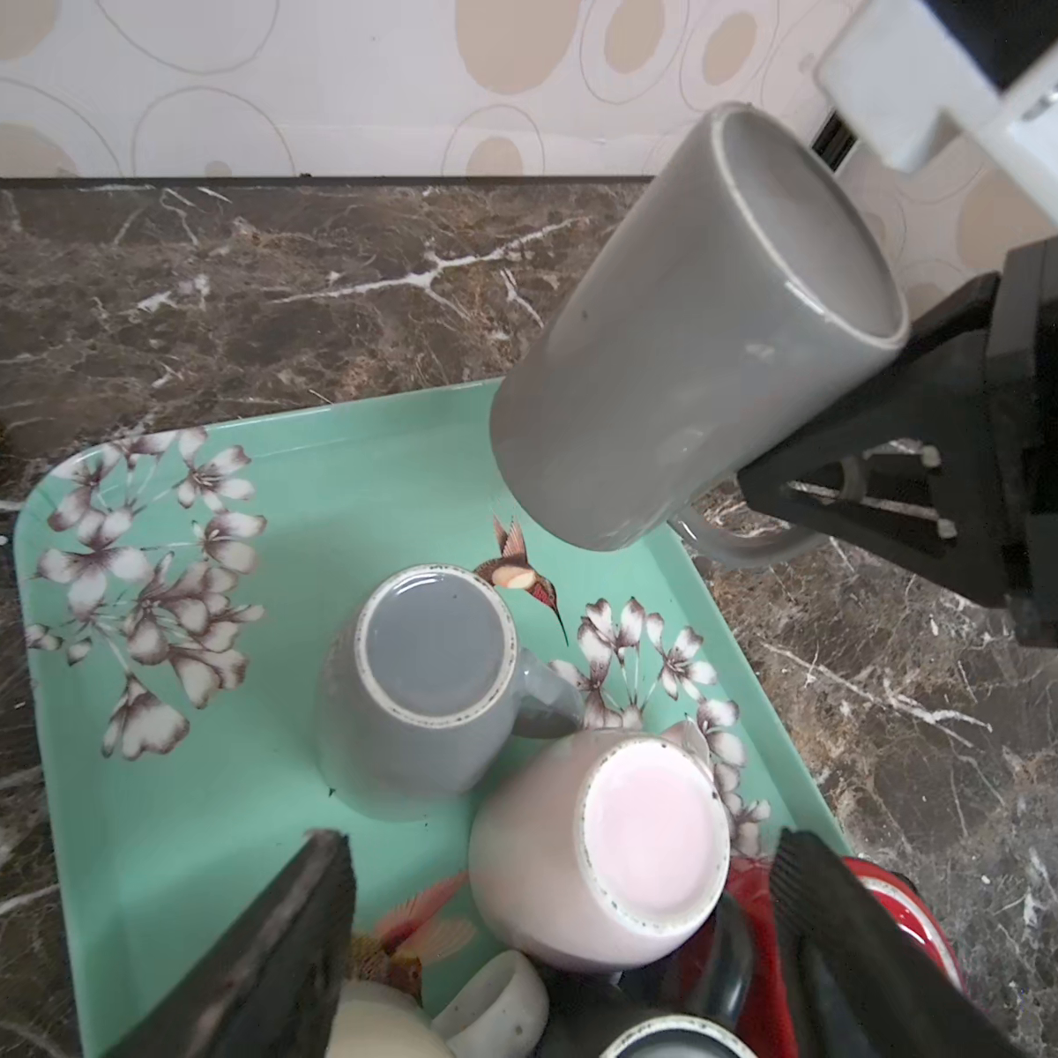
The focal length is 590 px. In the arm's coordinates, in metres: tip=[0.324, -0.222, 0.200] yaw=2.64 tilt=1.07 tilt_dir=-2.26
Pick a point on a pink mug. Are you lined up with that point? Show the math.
Pink mug: pixel (621, 841)
Going straight down, the gripper lands at: (423, 908)
Gap right in the image ≈ 0.045 m
Gap up in the image ≈ 0.013 m
Image right, in the arm's axes = (cos(yaw), sin(yaw)) = (cos(2.64), sin(2.64)) = (-0.877, 0.481)
Image up, in the arm's axes = (-sin(yaw), cos(yaw)) = (-0.481, -0.877)
Move = gap right × image right + gap up × image up = 0.045 × (-0.877, 0.481) + 0.013 × (-0.481, -0.877) = (-0.046, 0.010) m
Goal = tip + move = (0.324, -0.222) + (-0.046, 0.010) = (0.278, -0.212) m
Distance to move = √((-0.046)² + 0.010²) = 0.047 m
Lined up (within 0.02 m)? 0.047 ≥ 0.02, so no
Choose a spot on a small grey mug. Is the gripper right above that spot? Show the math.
Small grey mug: pixel (431, 669)
Going straight down, the gripper lands at: (423, 908)
Gap right in the image ≈ -0.017 m
Gap up in the image ≈ 0.058 m
Image right, in the arm's axes = (cos(yaw), sin(yaw)) = (cos(2.64), sin(2.64)) = (-0.877, 0.481)
Image up, in the arm's axes = (-sin(yaw), cos(yaw)) = (-0.481, -0.877)
Move = gap right × image right + gap up × image up = -0.017 × (-0.877, 0.481) + 0.058 × (-0.481, -0.877) = (-0.013, -0.059) m
Goal = tip + move = (0.324, -0.222) + (-0.013, -0.059) = (0.311, -0.281) m
Distance to move = √((-0.013)² + (-0.059)²) = 0.060 m
Lined up (within 0.02 m)? 0.060 ≥ 0.02, so no
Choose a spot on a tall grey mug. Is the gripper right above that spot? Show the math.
Tall grey mug: pixel (688, 329)
Going straight down, the gripper lands at: (423, 908)
Gap right in the image ≈ 0.027 m
Gap up in the image ≈ 0.108 m
Image right, in the arm's axes = (cos(yaw), sin(yaw)) = (cos(2.64), sin(2.64)) = (-0.877, 0.481)
Image up, in the arm's axes = (-sin(yaw), cos(yaw)) = (-0.481, -0.877)
Move = gap right × image right + gap up × image up = 0.027 × (-0.877, 0.481) + 0.108 × (-0.481, -0.877) = (-0.076, -0.082) m
Goal = tip + move = (0.324, -0.222) + (-0.076, -0.082) = (0.248, -0.304) m
Distance to move = √((-0.076)² + (-0.082)²) = 0.112 m
Lined up (within 0.02 m)? 0.112 ≥ 0.02, so no
